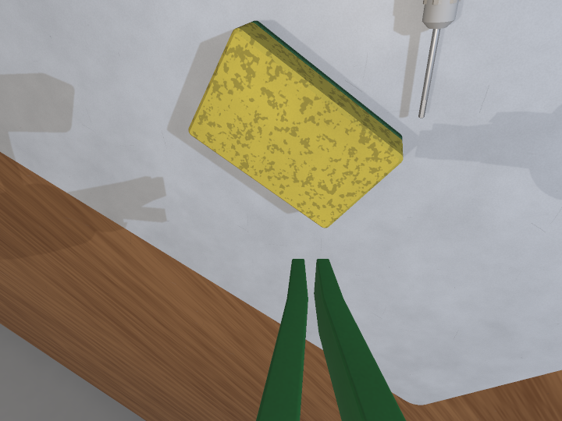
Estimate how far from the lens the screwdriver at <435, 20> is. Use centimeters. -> About 14cm
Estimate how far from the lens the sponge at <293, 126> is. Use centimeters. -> About 18cm
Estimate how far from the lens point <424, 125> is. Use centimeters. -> About 19cm
